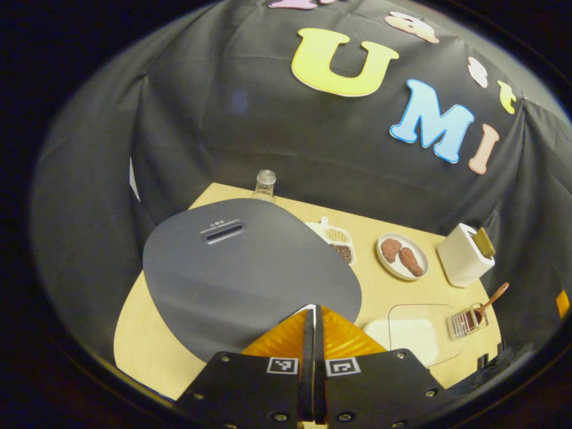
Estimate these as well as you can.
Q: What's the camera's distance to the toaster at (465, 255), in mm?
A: 436 millimetres
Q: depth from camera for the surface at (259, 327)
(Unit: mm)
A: 141 millimetres
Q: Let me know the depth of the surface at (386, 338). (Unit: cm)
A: 28.2 centimetres
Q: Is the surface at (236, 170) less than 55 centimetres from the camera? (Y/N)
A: N
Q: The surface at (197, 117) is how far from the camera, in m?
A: 0.560 metres
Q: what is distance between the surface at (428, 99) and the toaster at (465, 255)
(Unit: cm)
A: 67.7 centimetres
